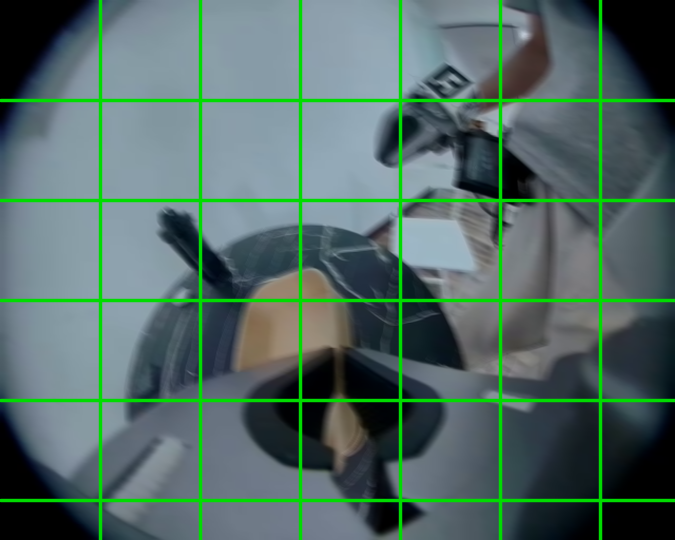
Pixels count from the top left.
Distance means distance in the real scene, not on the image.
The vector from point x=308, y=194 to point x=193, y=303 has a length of 0.776 m.
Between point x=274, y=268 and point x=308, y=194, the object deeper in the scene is point x=308, y=194.
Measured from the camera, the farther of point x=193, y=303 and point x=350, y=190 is point x=350, y=190.
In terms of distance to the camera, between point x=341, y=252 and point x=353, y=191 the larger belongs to point x=353, y=191.
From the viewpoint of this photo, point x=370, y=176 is 1.078 m away.
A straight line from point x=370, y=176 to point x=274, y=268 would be 1.078 m long.
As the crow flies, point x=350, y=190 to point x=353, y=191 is 0.033 m.
